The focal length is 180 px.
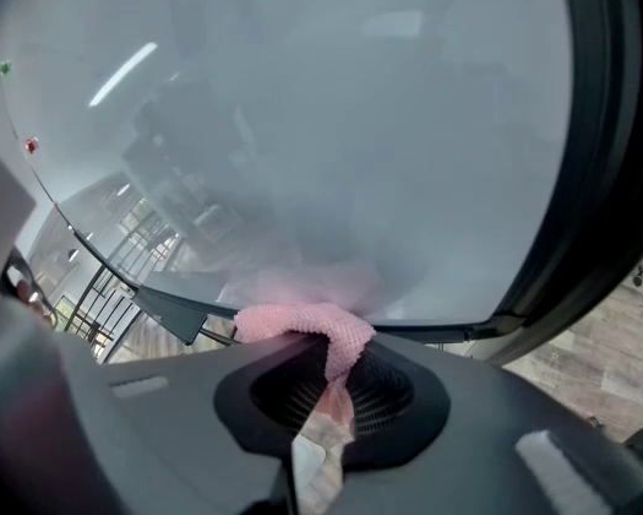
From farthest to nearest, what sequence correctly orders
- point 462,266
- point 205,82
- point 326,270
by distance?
point 326,270
point 462,266
point 205,82

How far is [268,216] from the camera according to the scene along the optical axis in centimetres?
6.7

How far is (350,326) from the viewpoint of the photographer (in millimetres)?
91

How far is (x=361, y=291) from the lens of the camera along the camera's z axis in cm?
8.5

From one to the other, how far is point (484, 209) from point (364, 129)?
0.04m

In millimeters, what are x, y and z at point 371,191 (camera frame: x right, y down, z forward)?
(14, -18, 48)

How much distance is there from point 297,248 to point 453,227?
0.189ft

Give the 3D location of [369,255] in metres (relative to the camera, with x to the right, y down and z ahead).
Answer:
(0.018, -0.001, 0.068)

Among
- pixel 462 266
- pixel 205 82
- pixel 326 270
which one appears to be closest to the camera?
pixel 205 82

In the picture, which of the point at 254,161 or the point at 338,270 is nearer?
the point at 254,161

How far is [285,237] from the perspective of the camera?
0.239 ft

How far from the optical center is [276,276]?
9.7 cm

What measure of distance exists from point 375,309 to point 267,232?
0.07m

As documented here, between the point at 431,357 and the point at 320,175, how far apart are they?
0.08m

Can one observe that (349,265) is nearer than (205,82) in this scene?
No

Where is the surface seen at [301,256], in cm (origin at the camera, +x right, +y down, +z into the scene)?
(-0.8, 0.0, 7.9)

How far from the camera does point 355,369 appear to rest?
9.2 centimetres

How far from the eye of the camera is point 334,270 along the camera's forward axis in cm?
7.9

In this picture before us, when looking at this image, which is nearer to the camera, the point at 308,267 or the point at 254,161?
the point at 254,161

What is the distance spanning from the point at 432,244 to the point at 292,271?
2.45 inches

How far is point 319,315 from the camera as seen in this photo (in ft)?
0.31

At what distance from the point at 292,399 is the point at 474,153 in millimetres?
111

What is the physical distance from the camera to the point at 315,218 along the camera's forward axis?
0.06 m
